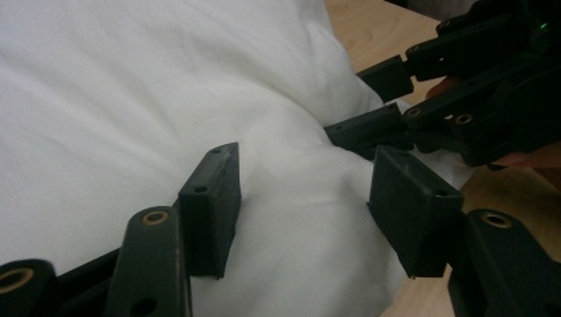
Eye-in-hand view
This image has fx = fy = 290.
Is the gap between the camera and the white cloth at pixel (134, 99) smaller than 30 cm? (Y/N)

Y

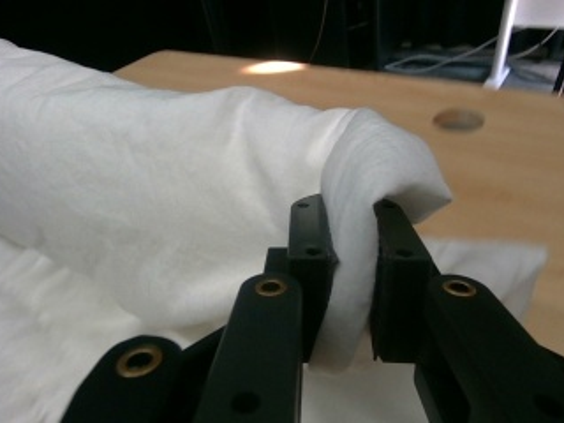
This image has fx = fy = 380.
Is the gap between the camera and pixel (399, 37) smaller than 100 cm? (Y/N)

N

